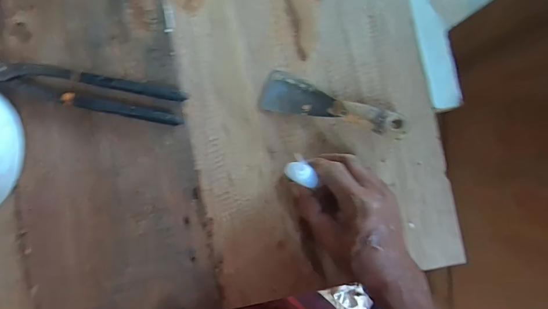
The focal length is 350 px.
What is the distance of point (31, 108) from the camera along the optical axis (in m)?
0.379

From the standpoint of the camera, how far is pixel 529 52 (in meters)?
0.817

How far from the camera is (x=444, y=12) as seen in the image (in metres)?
1.224

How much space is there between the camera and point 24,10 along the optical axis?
1.306ft

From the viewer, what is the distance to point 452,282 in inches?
41.99

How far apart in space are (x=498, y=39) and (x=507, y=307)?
0.673 m

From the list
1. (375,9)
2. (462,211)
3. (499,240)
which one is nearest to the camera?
(375,9)

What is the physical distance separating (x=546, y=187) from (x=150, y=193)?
83.5 cm

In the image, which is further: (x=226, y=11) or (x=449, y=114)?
(x=449, y=114)

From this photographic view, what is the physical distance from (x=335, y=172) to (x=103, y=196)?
9.88 inches

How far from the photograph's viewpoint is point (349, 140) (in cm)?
39.9

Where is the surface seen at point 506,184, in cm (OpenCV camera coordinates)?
(58.2, 7.5, 88.4)

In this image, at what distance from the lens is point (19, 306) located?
1.214 feet

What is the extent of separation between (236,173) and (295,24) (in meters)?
0.186

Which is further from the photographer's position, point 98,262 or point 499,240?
point 499,240

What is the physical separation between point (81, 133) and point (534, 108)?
0.942 m

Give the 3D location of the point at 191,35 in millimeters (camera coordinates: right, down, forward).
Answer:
(-94, -136, 402)

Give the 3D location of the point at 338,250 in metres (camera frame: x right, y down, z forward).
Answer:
(0.062, 0.091, 0.336)

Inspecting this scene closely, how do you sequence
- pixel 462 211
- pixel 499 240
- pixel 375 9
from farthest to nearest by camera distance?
1. pixel 462 211
2. pixel 499 240
3. pixel 375 9

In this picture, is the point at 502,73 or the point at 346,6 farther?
the point at 502,73

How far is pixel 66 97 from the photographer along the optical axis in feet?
1.236

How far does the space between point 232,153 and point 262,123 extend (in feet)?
0.156

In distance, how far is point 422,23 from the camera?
1.354ft
